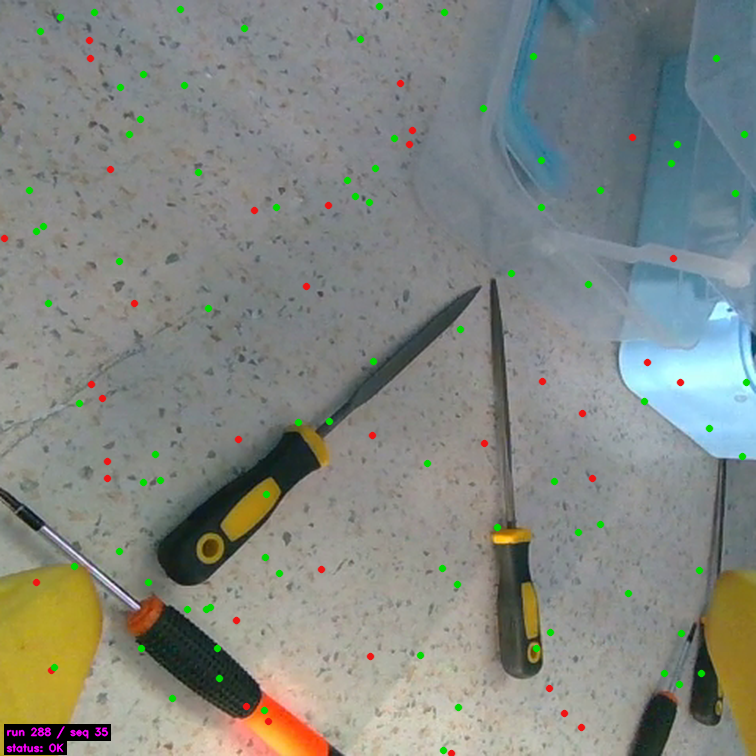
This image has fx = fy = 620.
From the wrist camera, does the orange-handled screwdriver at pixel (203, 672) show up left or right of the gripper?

left

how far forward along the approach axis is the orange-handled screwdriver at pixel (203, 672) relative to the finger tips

46 mm

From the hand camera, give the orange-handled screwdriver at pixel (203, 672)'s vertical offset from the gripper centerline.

77 mm down

